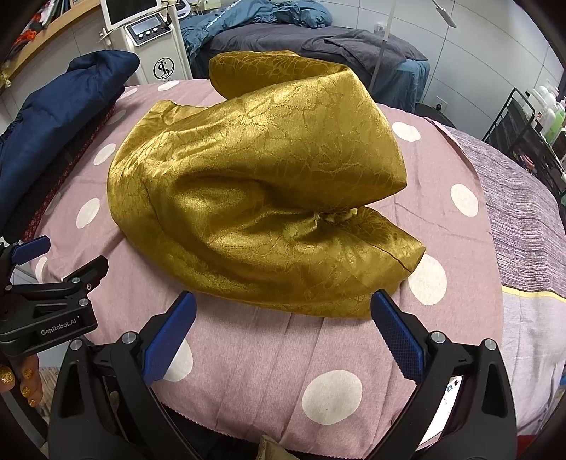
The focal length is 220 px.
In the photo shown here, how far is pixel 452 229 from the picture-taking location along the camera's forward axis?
0.264m

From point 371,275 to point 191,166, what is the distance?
174 mm

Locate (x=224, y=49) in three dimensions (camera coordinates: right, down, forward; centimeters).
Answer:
(-33.5, -105.6, 90.1)

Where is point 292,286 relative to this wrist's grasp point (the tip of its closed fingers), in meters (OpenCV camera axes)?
(0.006, 0.007, 0.042)

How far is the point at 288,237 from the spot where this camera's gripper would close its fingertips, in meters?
0.053

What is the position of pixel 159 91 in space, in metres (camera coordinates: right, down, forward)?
(-0.401, -0.456, 0.514)

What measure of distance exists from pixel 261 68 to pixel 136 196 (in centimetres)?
16.9

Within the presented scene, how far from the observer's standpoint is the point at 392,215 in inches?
11.56

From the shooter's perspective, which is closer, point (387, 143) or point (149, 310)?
point (387, 143)

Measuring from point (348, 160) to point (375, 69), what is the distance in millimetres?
750

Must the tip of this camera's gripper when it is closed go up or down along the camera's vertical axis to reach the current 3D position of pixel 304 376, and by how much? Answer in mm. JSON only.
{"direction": "down", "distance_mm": 130}

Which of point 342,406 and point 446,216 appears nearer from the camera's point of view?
point 342,406

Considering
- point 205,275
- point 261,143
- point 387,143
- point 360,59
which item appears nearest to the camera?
point 261,143

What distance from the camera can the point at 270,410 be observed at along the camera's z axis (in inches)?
7.58

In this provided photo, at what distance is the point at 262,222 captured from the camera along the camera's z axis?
0.163 meters

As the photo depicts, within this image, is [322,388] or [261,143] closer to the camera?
[261,143]

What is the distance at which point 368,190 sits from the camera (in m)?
0.157

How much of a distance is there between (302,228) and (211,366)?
0.196m

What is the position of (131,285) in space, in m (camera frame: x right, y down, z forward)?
(-0.222, 0.077, 0.257)

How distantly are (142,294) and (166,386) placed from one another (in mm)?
132

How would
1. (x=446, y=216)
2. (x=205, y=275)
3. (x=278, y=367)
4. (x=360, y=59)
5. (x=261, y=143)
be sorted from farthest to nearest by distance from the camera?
(x=360, y=59) → (x=446, y=216) → (x=278, y=367) → (x=205, y=275) → (x=261, y=143)

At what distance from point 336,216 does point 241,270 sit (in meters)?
0.139

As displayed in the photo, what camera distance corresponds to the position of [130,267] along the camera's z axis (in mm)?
269

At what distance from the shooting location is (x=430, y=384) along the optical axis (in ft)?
0.141

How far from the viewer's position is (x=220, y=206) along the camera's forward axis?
13.6cm

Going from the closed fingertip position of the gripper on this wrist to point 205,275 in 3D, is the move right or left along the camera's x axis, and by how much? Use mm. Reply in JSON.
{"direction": "left", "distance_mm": 67}

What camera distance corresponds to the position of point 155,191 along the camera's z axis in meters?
0.134
